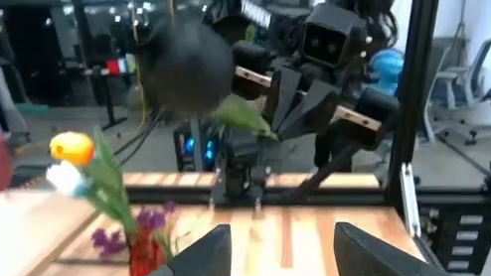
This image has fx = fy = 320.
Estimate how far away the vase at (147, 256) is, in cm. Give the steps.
Real size ≈ 5.4 cm
Endpoints: (129, 256), (165, 256)
Size in pixels = 165 − 129 = 36 px
Distance = focal length × real size ÷ size in pixels = 320 × 5.4 ÷ 36 = 48.0 cm
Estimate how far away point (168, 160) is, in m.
3.365
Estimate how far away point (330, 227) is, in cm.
67.8
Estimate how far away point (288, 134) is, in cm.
31.1
